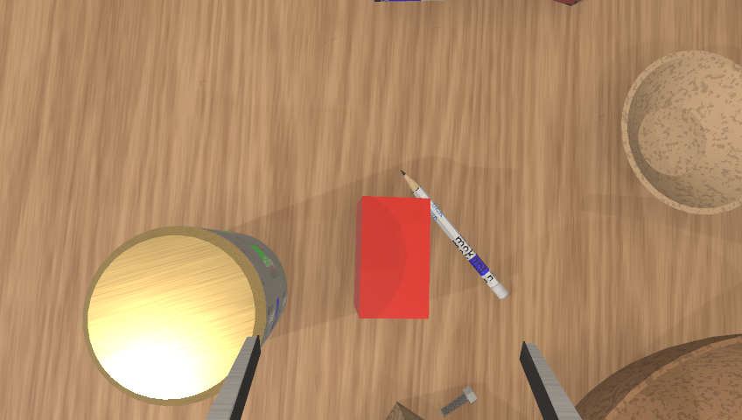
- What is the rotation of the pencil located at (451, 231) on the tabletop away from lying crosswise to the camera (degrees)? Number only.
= 50
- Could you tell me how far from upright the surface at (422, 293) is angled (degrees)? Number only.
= 90
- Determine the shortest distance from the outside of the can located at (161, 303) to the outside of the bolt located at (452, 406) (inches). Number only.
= 4.7
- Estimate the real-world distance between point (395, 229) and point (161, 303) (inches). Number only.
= 4.8
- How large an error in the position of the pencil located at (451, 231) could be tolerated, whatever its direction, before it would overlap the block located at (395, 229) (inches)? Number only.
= 0.2
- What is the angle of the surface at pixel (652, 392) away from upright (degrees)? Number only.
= 40
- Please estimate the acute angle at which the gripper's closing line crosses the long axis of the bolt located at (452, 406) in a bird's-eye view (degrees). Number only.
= 32
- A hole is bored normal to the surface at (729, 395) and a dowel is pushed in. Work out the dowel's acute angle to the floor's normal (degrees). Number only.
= 55
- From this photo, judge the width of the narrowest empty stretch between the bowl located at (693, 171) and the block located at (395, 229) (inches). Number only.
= 5.4
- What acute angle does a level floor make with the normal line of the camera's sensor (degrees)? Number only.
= 83
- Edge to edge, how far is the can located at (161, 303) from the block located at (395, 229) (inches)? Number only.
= 1.7
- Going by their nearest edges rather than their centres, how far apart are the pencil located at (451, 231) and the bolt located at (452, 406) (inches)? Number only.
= 2.4
